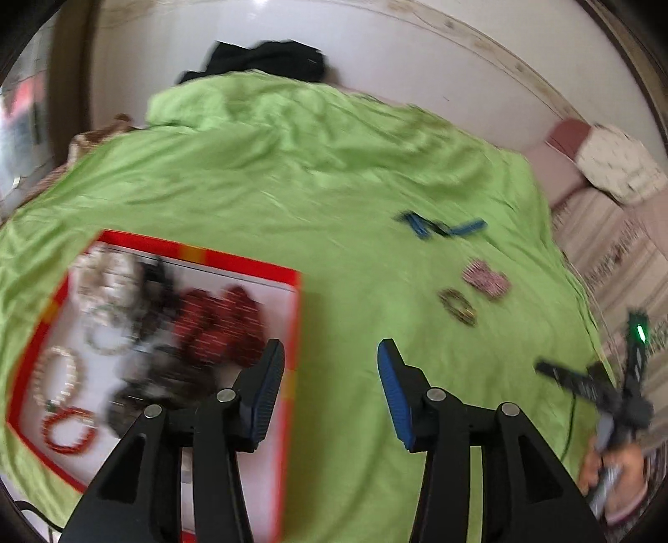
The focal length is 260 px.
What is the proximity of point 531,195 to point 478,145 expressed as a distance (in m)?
0.20

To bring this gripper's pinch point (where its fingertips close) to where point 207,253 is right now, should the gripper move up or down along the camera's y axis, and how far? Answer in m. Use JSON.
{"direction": "up", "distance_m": 0.062}

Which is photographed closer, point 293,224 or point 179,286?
point 179,286

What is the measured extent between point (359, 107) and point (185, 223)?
43.6 cm

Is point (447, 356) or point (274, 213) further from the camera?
point (274, 213)

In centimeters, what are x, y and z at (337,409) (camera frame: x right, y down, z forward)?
(0.6, 11.6, 20.6)

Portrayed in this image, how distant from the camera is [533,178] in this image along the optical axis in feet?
1.63

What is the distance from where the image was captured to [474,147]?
1.739ft

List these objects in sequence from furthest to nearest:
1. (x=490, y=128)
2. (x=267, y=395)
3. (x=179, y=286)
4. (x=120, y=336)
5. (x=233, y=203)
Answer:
(x=490, y=128)
(x=233, y=203)
(x=179, y=286)
(x=120, y=336)
(x=267, y=395)

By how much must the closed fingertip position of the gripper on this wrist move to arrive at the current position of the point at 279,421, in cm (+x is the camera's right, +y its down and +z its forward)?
(-4.3, 8.2, 5.3)

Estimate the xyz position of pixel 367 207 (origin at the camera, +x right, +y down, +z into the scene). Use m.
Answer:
(0.064, -0.129, 0.451)

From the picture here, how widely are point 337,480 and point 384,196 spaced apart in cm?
47.3

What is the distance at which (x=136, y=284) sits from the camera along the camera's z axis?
0.601 ft

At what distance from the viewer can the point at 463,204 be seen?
0.54m

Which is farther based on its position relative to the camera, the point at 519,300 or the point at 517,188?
the point at 517,188

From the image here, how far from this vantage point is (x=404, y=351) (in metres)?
0.27

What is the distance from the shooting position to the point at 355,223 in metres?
0.41

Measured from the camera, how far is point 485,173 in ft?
1.74

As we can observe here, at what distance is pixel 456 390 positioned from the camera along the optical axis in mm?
247

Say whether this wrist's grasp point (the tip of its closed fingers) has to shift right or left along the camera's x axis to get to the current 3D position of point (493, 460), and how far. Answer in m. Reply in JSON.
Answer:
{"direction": "right", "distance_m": 0.048}

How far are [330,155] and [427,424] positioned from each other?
0.53 metres

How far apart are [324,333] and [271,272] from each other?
0.280 ft

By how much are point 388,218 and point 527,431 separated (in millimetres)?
425

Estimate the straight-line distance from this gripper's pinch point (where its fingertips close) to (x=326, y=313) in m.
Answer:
0.15

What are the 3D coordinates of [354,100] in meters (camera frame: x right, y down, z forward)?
(0.051, -0.401, 0.478)

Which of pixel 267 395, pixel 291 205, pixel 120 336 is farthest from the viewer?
pixel 291 205

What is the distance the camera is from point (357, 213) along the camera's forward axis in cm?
42.8
